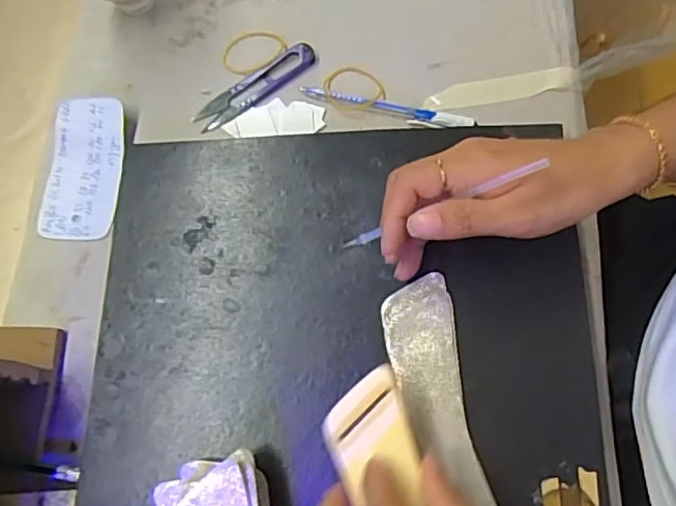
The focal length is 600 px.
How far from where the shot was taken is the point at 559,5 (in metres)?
0.446

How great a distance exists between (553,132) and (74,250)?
34.2 cm

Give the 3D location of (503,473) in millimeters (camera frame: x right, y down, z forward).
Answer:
(97, 127, 352)

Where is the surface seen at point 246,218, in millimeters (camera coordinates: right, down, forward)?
(-59, -23, 408)

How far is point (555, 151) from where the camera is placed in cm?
31.9

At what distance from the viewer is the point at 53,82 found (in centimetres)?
47.5

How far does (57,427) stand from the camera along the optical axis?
0.408 metres

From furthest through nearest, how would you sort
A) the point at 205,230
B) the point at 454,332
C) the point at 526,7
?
1. the point at 526,7
2. the point at 205,230
3. the point at 454,332

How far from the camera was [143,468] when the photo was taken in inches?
14.87

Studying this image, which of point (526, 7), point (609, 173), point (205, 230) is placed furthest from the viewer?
point (526, 7)

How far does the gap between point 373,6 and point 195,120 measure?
0.165m

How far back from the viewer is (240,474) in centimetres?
33.5

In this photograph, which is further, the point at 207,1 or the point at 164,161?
the point at 207,1

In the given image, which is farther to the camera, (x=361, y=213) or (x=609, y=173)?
(x=361, y=213)

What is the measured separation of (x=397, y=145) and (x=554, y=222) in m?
0.136

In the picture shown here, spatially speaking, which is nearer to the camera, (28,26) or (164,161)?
(164,161)

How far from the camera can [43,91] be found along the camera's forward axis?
0.474 meters

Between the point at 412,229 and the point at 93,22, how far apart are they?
1.071ft

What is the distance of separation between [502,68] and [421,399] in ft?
0.825

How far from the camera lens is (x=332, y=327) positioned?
0.383 meters

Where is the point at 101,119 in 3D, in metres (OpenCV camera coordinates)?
(-0.168, -0.097, 0.448)

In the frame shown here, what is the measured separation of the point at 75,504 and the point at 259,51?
0.324 meters

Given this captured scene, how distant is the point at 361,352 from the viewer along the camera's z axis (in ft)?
1.241
